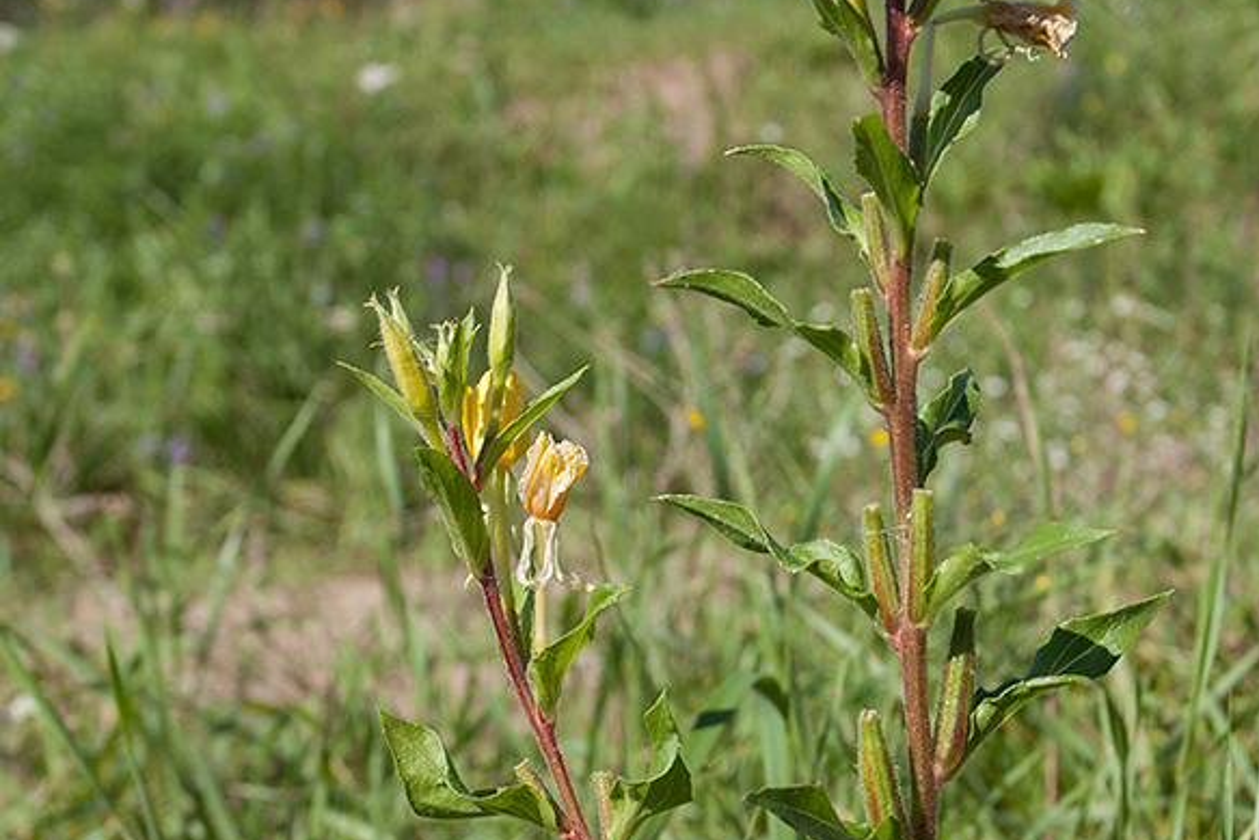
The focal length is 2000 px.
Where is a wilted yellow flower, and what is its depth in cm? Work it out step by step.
Pixel: (547, 502)
Edges: (540, 584), (547, 430)
Apparent size = sqrt((547 - 540)^2 + (584 - 430)^2) = 154 px
Physical size ≈ 2.6 cm
Distance = focal length * physical size / apparent size = 2000 * 2.6 / 154 = 33.8 cm
